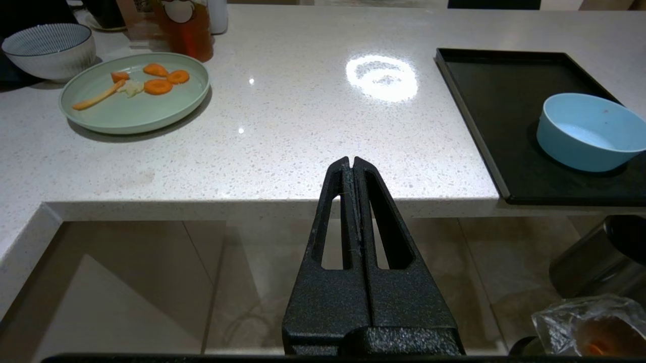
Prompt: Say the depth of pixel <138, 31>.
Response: 0.589 m

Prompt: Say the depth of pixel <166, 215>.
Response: 0.375 m

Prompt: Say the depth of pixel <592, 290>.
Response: 1.105 m

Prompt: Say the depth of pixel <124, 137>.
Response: 0.429 m

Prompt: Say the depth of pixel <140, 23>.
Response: 0.578 m

